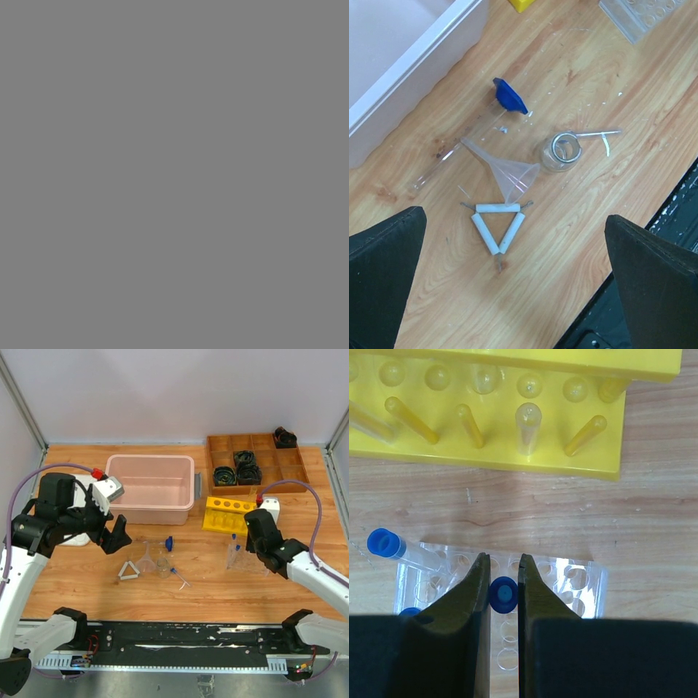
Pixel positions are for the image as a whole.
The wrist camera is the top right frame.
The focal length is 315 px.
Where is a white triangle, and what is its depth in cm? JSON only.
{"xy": [497, 225], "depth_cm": 39.5}
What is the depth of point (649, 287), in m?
0.10
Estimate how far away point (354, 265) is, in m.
0.09
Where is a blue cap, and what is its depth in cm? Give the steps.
Position in the image: (510, 95)
Edges: (493, 82), (521, 113)
Apparent span = √((521 - 493)² + (113 - 82)²) = 42 px
Physical span ≈ 5.2 cm
Distance from the camera = focal length · physical span / apparent span = 315 · 5.2 / 42 = 39.0 cm
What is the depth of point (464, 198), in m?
0.40
